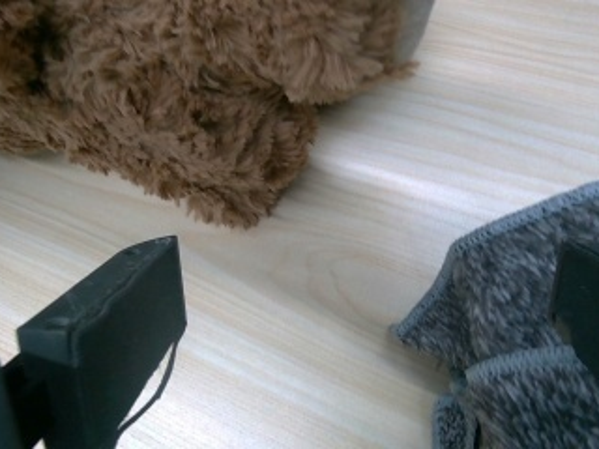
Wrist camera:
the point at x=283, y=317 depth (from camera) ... 210 millimetres.
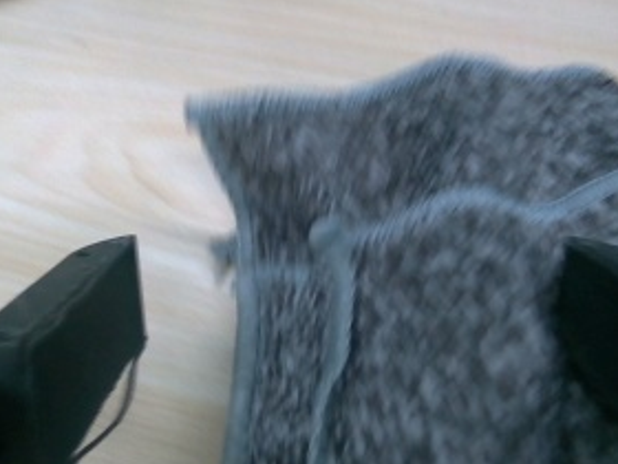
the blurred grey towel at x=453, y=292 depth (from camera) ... 99 millimetres.
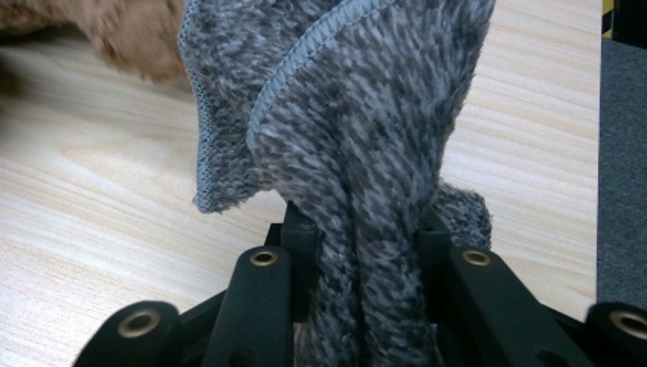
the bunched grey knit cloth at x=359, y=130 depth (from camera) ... 73 millimetres.
